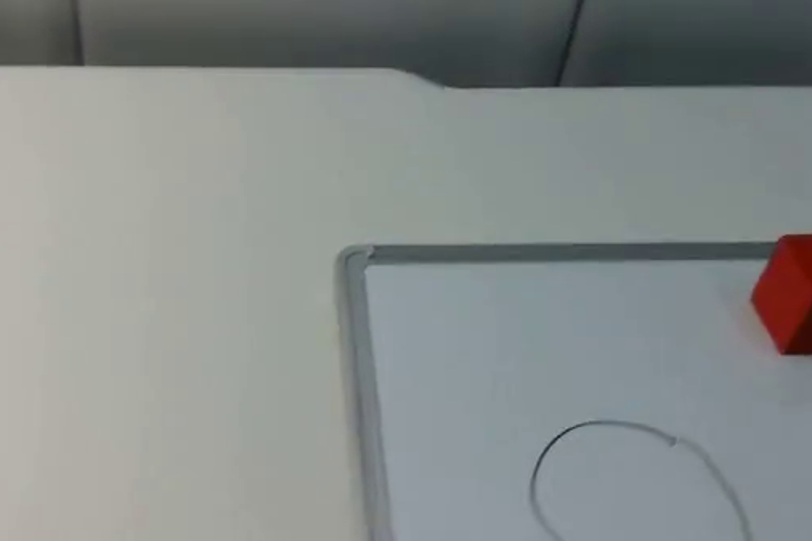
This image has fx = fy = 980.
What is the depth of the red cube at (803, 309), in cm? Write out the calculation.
True size ≈ 6.8 cm
Edges: (803, 235), (803, 353)
Apparent size = 353 − 235 = 118 px
Depth = focal length × true size ÷ apparent size = 980 × 6.8 ÷ 118 = 56.5 cm
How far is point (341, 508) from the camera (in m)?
0.483
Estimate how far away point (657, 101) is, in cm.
76.6
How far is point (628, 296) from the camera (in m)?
0.598
